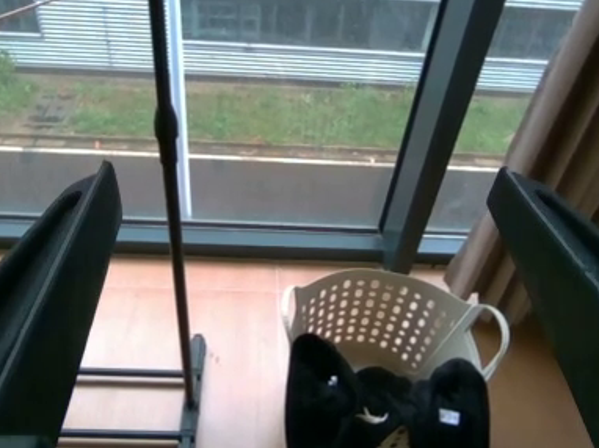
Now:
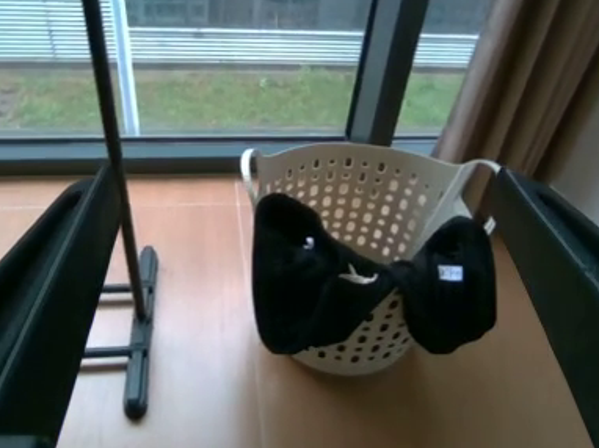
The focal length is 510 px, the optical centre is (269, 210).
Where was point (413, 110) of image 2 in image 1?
[462, 131]
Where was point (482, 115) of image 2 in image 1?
[529, 159]
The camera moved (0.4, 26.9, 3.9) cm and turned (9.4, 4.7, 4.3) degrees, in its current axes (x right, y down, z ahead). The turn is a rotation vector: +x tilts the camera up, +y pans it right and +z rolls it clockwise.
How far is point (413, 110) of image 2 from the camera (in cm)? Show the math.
Same point in image 1: (462, 131)
Lens distortion: small
With the camera's turn undone = (462, 131) rotated by (-9.4, -4.7, -4.3) degrees = (410, 204)
Parallax in y = 204 - 110 = 94 px
Pixels from centre = 204 - 210 = -6 px
Depth = (focal length * move down - pixels from centre * move ahead) / parallax = (510 * 26.9 - (-6) * 3.9) / 94 = (13719 - (-23.4)) / 94 = 13742.4 / 94 = 146.2 cm
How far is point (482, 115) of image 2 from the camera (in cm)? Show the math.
Same point in image 1: (529, 159)
Lens distortion: small
With the camera's turn undone = (529, 159) rotated by (-9.4, -4.7, -4.3) degrees = (476, 226)
Parallax in y = 226 - 115 = 111 px
Pixels from centre = 226 - 210 = 16 px
Depth = (focal length * move down - pixels from centre * move ahead) / parallax = (510 * 26.9 - 16 * 3.9) / 111 = (13719 - 62.4) / 111 = 13656.6 / 111 = 123.0 cm
